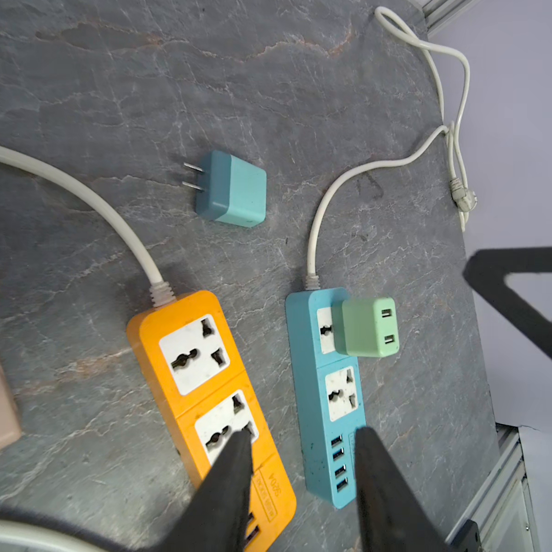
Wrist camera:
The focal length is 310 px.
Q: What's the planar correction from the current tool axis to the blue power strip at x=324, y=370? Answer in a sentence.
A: It's 2.4 cm right and 8.9 cm down.
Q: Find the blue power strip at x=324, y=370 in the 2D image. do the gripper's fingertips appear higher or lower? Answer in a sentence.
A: The gripper's fingertips are lower in the 2D image.
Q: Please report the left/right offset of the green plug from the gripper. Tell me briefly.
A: 5.2 cm right.
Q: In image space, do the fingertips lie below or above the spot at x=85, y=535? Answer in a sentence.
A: The fingertips appear above the spot at x=85, y=535 in the picture.
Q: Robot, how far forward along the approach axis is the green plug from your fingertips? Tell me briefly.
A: 12.9 cm.
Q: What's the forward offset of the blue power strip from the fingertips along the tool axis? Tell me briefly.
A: Close to 12.6 cm.
